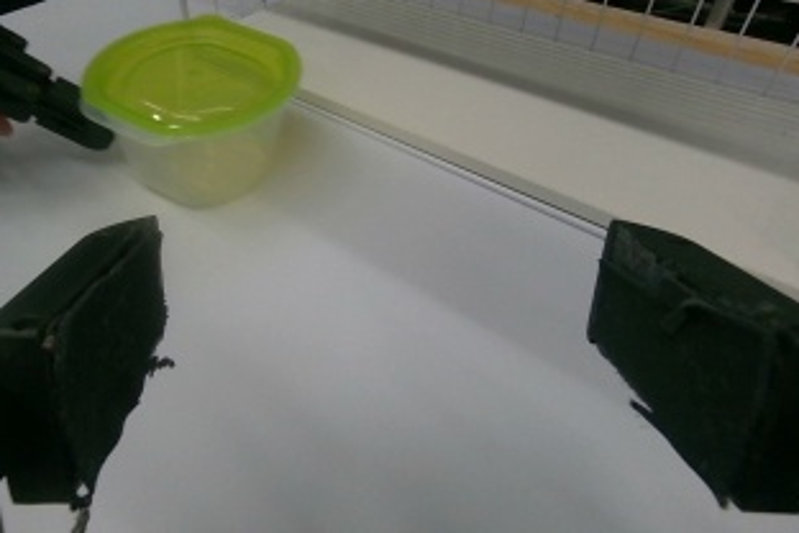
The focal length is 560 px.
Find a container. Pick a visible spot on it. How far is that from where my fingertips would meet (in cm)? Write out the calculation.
Where the fingertips would meet: pixel (365, 257), depth ≈ 11.2 cm
Container: pixel (193, 98), depth ≈ 31.3 cm
Ahead = object depth - fingertip depth = 31.3 - 11.2 = 20.1 cm
Right of the fingertips ≈ -8.1 cm
Down from the fingertips ≈ -7.7 cm
Straight-line distance = √(ahead² + right² + down²) = √(20.1² + (-8.1)² + (-7.7)²) = 23.0 cm
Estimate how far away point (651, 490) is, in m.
0.183
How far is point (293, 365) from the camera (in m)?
0.225
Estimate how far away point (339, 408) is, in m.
0.210
